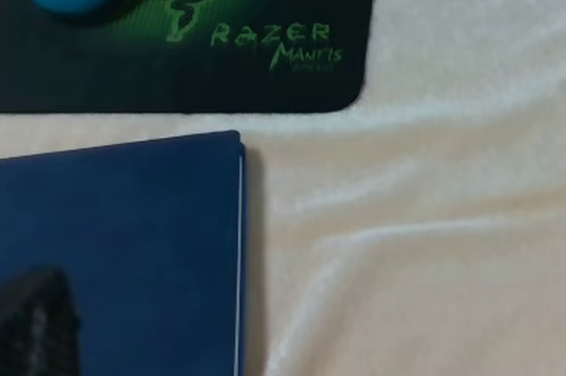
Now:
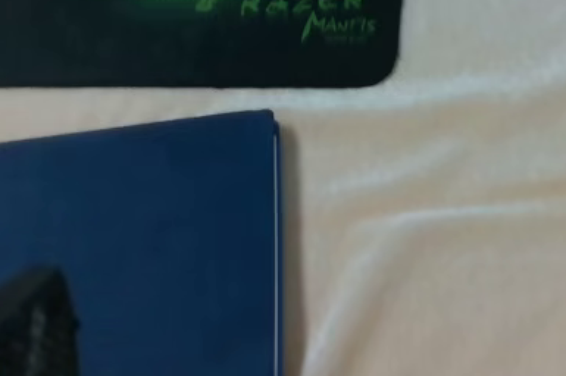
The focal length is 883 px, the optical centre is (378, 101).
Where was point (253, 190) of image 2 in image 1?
[218, 205]
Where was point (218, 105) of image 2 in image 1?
[185, 128]
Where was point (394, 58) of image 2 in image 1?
[360, 85]
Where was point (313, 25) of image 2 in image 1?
[282, 55]
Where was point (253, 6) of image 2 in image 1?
[223, 37]
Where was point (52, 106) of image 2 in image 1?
[18, 130]
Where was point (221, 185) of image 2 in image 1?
[185, 201]
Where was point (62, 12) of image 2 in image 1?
[33, 43]
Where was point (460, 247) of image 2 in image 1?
[423, 261]
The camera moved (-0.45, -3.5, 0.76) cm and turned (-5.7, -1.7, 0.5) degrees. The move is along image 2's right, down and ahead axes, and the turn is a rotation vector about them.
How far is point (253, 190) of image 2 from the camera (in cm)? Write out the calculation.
Same point in image 1: (218, 205)
Lens distortion: small
Without the rotation = (218, 205) rotated by (5.7, 1.7, -0.5) degrees = (246, 118)
Disparity in y = 118 - 190 = -72 px
Pixels from centre = 118 - 101 = 17 px
Depth = (focal length × move down - pixels from centre × move ahead) / disparity = (883 × (-3.5) - 17 × 0.76) / (-72) = (-3090.5 - 12.92) / (-72) = -3103.42 / (-72) = 43.1 cm
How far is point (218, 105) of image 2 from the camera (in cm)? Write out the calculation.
Same point in image 1: (185, 128)
Lens distortion: small
Without the rotation = (185, 128) rotated by (5.7, 1.7, -0.5) degrees = (212, 42)
Disparity in y = 42 - 105 = -63 px
Pixels from centre = 42 - 101 = -59 px
Depth = (focal length × move down - pixels from centre × move ahead) / disparity = (883 × (-3.5) - (-59) × 0.76) / (-63) = (-3090.5 - (-44.84)) / (-63) = -3045.66 / (-63) = 48.3 cm
